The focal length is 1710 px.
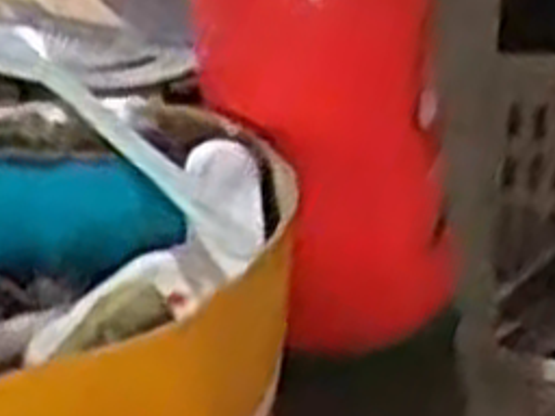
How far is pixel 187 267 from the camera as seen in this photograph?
500 millimetres

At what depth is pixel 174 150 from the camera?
555mm

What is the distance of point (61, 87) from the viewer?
1.854 feet

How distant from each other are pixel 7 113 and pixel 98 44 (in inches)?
2.69

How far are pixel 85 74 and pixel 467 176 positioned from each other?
0.956 m

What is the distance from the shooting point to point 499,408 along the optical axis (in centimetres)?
109.5

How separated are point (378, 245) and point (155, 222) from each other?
122 millimetres

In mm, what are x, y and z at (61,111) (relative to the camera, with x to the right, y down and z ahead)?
(-70, -31, 556)

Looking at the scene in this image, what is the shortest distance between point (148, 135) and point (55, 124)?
3.0 cm

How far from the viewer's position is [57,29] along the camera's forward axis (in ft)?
2.040

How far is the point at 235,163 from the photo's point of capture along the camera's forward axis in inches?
20.88

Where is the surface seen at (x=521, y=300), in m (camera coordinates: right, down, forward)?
(0.214, 0.081, 1.501)

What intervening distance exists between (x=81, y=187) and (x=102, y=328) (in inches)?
2.53

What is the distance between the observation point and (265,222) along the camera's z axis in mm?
516

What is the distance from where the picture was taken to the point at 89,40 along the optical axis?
0.617 meters

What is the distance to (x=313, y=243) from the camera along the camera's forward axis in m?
0.602

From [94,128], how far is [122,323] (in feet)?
0.327

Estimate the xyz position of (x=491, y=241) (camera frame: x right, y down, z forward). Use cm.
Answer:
(19.4, 3.0, 155.2)
